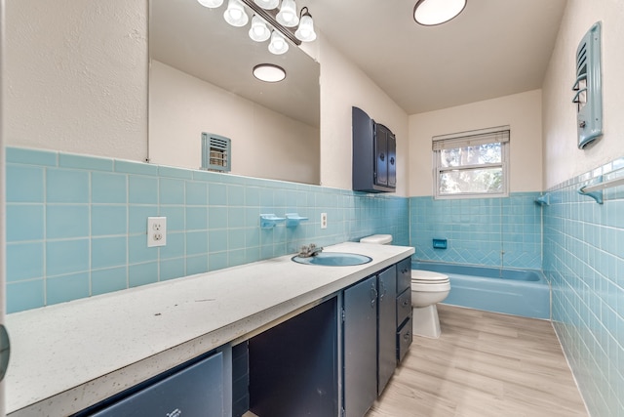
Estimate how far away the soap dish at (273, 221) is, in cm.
147.0
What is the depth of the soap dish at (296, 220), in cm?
164.0
